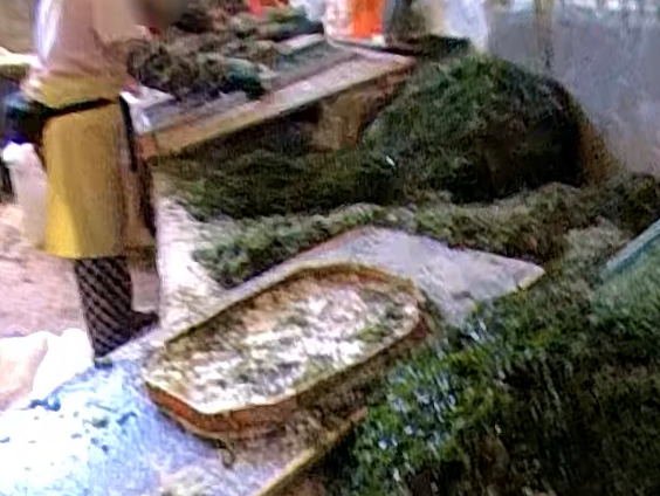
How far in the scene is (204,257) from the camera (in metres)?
1.224

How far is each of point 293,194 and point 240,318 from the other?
75.1 centimetres

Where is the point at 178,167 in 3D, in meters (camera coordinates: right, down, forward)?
(-0.384, -0.203, 1.774)

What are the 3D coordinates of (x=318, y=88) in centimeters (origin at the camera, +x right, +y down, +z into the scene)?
(-3.5, -50.5, 221.1)

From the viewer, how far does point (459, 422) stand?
59.5cm

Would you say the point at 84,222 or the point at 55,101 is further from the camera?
the point at 84,222

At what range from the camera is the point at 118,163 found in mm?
2010

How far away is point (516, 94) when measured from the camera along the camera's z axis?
6.232ft

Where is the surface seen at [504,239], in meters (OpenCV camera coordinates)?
(0.303, -0.015, 1.211)

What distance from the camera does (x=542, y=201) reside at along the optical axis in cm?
130.7

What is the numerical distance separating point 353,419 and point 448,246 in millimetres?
497

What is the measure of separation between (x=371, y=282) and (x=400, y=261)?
0.095 metres

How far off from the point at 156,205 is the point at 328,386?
788 millimetres

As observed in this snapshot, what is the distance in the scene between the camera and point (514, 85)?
6.185 feet

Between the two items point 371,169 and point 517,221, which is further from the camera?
point 371,169

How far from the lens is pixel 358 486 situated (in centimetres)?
65.5

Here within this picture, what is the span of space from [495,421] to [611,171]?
3.115 ft

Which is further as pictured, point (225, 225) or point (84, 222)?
point (84, 222)

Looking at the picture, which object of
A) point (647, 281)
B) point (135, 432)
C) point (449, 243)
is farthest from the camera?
point (449, 243)

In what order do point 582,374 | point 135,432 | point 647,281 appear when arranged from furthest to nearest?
point 647,281 → point 135,432 → point 582,374

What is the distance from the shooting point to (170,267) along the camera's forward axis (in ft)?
4.043

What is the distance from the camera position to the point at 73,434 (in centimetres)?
75.8

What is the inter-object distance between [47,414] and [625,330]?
627mm
